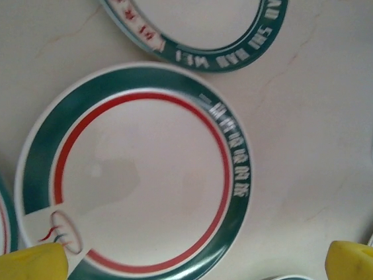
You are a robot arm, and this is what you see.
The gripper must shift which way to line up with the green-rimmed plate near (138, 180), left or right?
Left

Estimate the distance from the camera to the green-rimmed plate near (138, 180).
~206 mm

